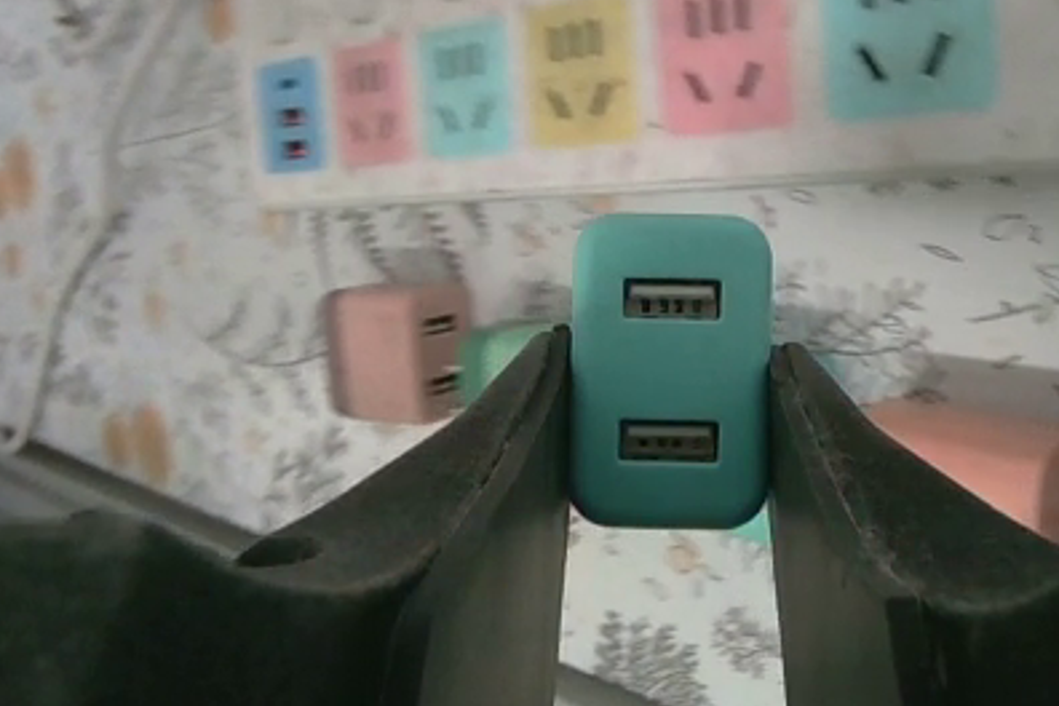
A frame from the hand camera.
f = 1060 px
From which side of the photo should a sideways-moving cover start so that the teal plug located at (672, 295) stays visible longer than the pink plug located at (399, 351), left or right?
left
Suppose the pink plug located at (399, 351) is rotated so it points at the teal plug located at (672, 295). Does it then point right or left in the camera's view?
right
